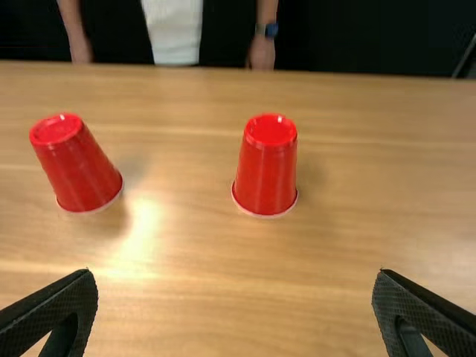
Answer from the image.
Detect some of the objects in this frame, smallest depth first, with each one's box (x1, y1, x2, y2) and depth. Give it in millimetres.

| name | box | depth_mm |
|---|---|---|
| red plastic cup | [232, 114, 298, 216] | 358 |
| red plastic cup | [29, 114, 123, 213] | 372 |
| wrist watch | [255, 22, 278, 39] | 697 |

